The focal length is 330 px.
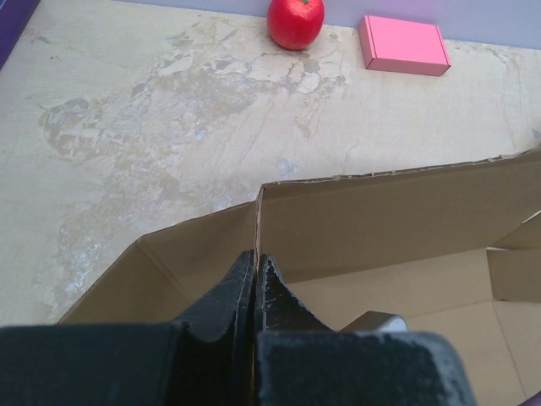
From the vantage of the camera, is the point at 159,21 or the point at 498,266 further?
the point at 159,21

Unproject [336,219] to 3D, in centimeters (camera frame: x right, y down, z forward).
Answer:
(4.2, 0.9, 22.7)

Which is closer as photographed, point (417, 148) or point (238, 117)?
point (238, 117)

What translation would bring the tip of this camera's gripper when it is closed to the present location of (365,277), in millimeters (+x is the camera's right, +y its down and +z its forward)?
(106, 53, 209)

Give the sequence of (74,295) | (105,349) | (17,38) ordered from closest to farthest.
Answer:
1. (105,349)
2. (74,295)
3. (17,38)

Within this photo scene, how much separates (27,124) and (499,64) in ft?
2.291

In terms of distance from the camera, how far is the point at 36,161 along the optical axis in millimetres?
349

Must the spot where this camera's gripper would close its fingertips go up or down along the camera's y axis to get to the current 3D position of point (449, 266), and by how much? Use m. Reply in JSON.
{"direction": "down", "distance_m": 0.044}

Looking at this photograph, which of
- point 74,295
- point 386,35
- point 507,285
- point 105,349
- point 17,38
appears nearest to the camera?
point 105,349

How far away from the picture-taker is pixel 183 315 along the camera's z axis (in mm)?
80

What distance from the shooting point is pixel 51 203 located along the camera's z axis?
338mm

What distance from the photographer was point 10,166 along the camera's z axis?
1.124ft

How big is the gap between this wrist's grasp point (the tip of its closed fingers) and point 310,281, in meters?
0.213

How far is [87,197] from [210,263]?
0.199m

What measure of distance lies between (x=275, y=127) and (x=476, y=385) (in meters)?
0.363

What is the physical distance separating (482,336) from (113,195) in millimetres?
427

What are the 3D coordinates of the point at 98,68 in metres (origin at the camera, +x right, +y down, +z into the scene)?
(-0.219, -0.169, 0.402)

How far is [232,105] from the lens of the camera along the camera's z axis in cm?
42.1

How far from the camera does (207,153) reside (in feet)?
1.285

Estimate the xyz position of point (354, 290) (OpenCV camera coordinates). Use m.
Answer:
(0.084, 0.090, 0.351)

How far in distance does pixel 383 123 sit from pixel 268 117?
0.164 metres

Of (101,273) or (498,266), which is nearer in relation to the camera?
(101,273)

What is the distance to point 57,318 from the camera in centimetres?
30.4

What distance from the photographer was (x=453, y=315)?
0.358 metres

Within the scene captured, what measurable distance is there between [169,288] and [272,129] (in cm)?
25.1

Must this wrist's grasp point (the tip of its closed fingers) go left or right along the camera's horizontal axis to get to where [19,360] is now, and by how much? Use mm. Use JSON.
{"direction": "left", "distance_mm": 16}

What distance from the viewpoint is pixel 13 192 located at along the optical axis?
33.4cm
